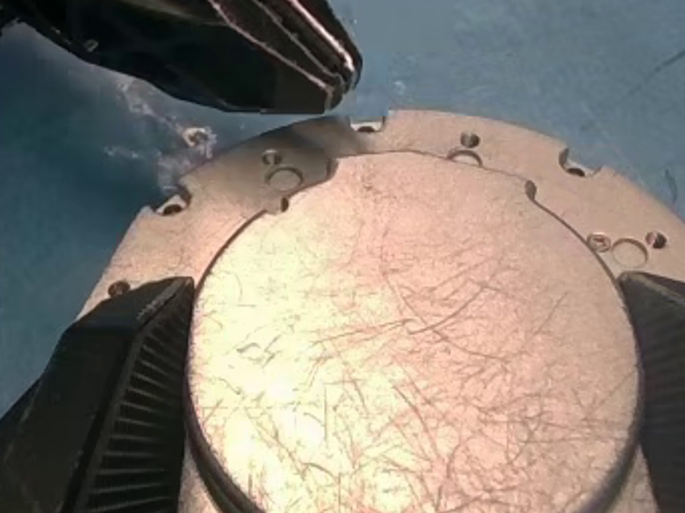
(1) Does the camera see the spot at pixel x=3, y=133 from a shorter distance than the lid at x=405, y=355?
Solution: nope
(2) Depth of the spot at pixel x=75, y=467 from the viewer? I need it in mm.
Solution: The z-distance from the camera to the spot at pixel x=75, y=467 is 66 mm.
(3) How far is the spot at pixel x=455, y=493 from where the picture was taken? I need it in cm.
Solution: The spot at pixel x=455, y=493 lies at roughly 8.6 cm from the camera.
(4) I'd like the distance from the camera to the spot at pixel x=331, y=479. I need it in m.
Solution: From the lens, the spot at pixel x=331, y=479 is about 0.087 m away.
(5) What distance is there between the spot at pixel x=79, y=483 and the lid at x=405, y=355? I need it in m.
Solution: The distance separating the spot at pixel x=79, y=483 and the lid at x=405, y=355 is roughly 0.042 m.
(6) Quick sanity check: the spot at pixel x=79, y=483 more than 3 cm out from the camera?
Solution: yep
